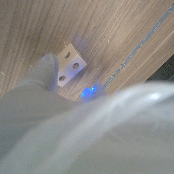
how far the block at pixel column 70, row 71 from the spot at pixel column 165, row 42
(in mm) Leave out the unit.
334
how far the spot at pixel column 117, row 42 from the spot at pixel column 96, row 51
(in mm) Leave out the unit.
51
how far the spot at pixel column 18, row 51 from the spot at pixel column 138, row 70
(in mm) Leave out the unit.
345
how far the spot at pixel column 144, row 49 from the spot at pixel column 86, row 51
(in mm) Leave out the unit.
190
